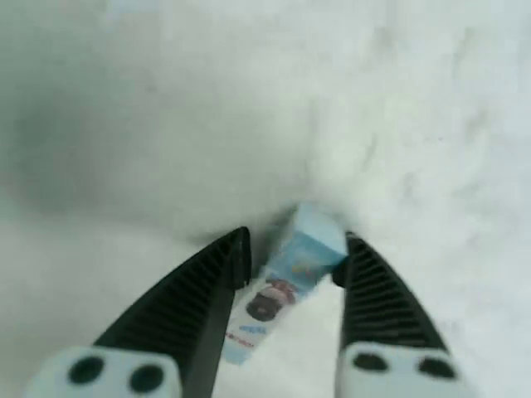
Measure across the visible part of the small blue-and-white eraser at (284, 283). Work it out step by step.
Actual size ≈ 7.1 cm
Opposite edges: (229, 362), (332, 217)
Apparent size = √((332 - 229)² + (362 - 217)²) = 178 px
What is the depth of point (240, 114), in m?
0.129
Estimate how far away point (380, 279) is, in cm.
10.9
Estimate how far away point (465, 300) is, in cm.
16.9
